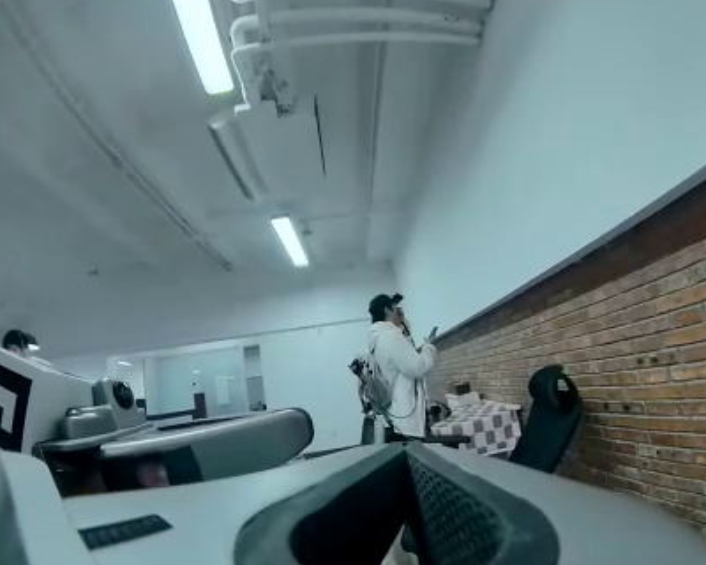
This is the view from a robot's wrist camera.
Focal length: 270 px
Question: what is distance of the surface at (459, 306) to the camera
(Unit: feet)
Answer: ~6.3 feet

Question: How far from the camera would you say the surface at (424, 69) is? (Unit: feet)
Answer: ~5.4 feet

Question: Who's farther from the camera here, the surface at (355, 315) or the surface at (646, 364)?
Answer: the surface at (355, 315)

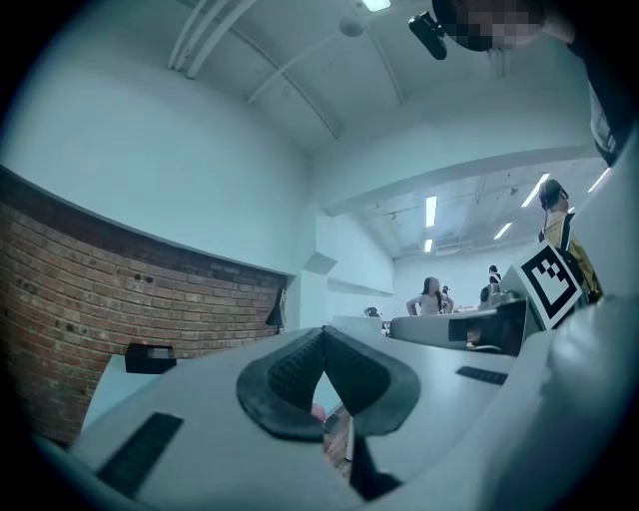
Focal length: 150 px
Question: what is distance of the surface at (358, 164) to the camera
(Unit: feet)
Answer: ~4.6 feet

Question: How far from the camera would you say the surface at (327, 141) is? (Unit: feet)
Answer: ~5.6 feet

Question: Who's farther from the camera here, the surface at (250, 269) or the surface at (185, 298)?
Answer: the surface at (250, 269)

